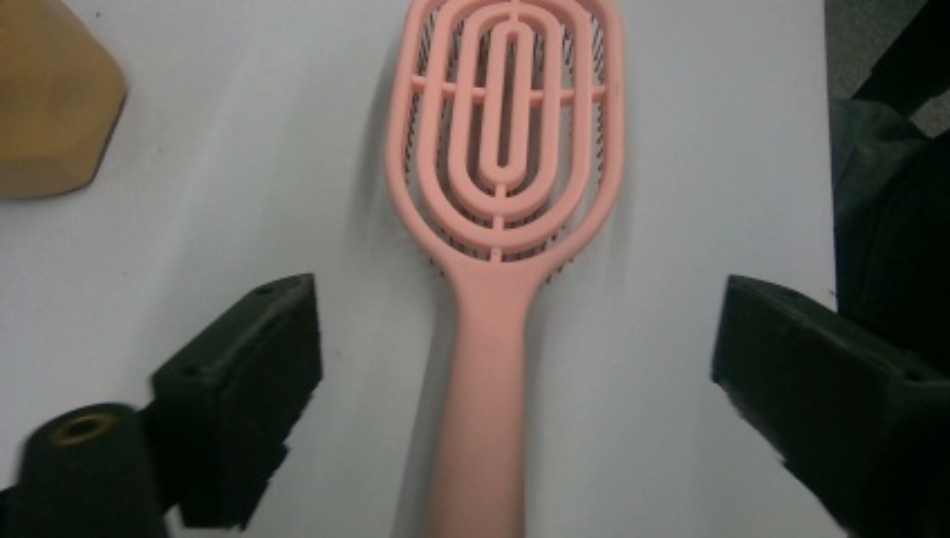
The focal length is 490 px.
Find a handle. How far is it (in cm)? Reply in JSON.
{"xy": [476, 496], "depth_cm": 12.3}
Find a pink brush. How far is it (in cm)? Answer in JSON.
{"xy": [505, 140], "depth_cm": 15.5}
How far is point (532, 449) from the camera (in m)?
0.155
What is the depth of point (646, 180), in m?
0.186
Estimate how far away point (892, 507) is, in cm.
6.1
